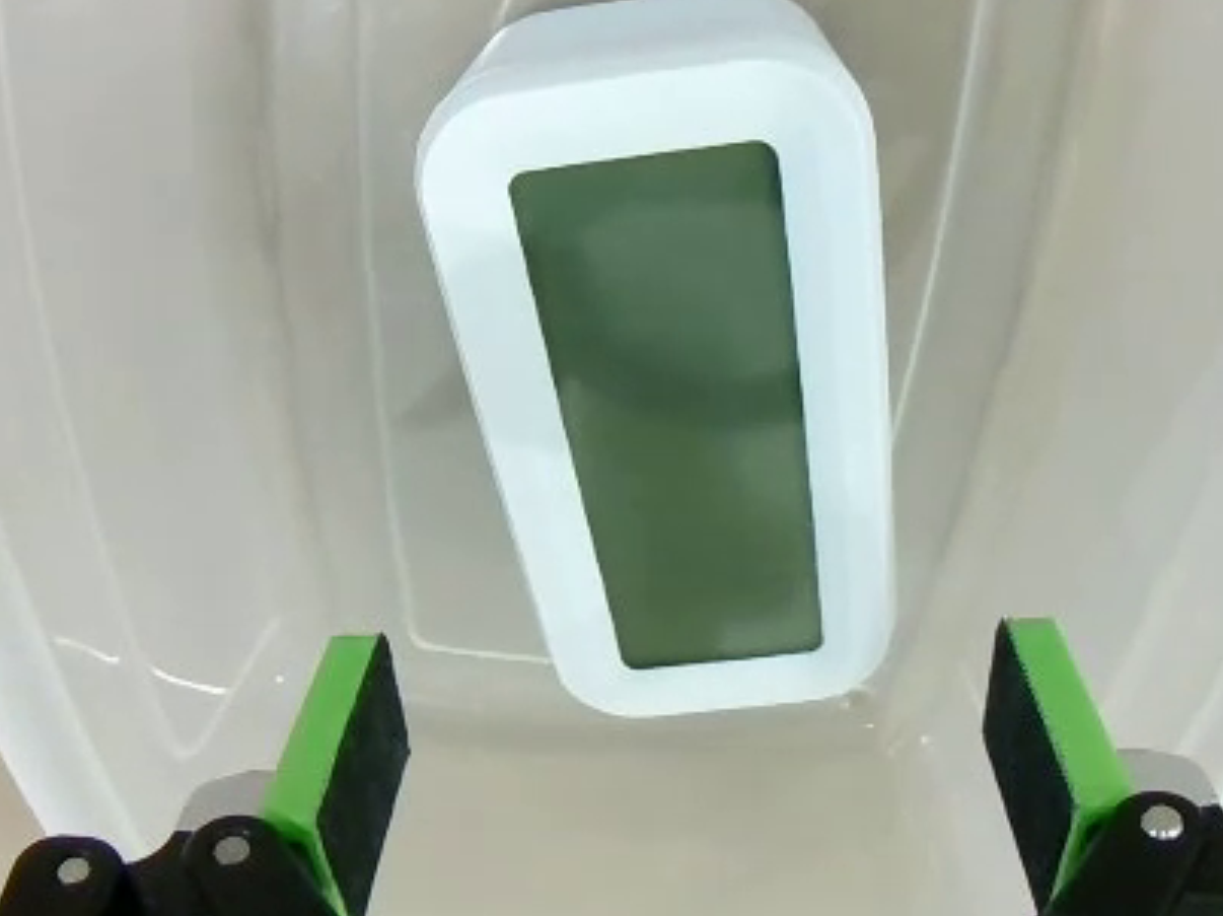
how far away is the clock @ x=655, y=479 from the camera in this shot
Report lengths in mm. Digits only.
192
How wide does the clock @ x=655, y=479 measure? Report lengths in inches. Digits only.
2.7
